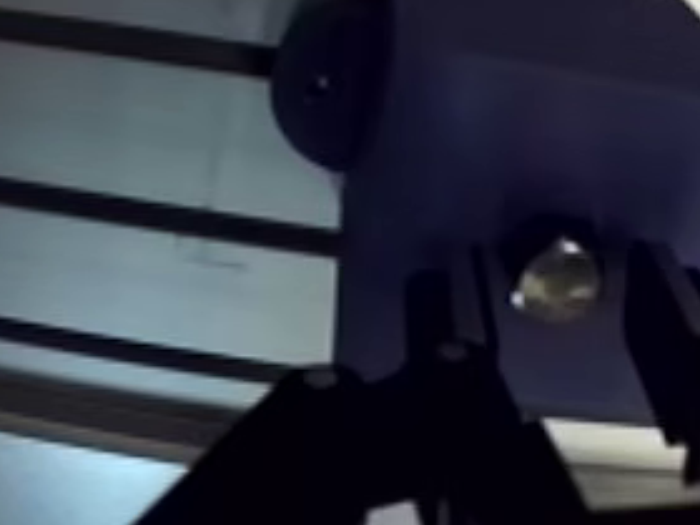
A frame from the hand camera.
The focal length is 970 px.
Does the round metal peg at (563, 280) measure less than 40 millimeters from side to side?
yes
